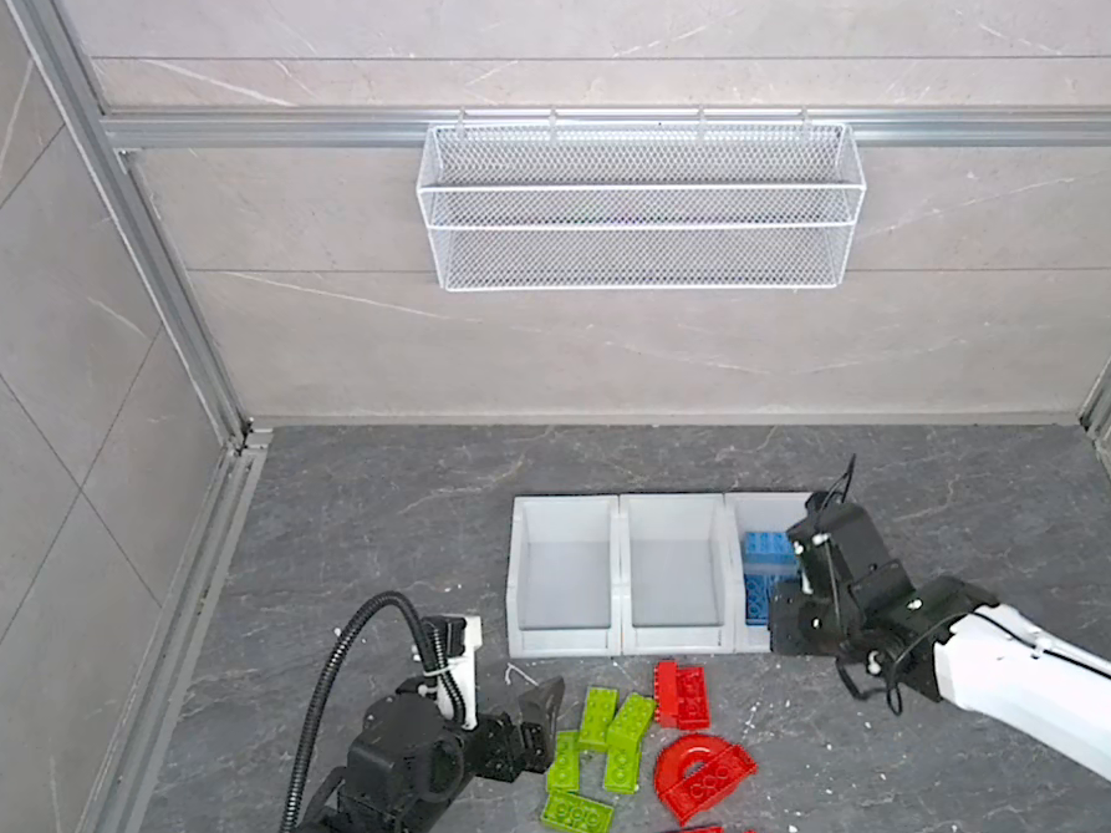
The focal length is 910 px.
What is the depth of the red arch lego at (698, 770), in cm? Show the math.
True span: about 9.2 cm
Edge pixels: (661, 798), (734, 743)
Apparent span = sqrt((734 - 661)^2 + (798 - 743)^2) = 91 px
Distance from the camera = focal length * true span / apparent span = 910 * 9.2 / 91 = 92.0 cm
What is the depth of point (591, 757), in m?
0.927
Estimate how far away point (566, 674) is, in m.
0.988
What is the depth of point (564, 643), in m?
0.974
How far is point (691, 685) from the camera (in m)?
0.964
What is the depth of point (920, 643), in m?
0.611
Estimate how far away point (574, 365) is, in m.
1.193
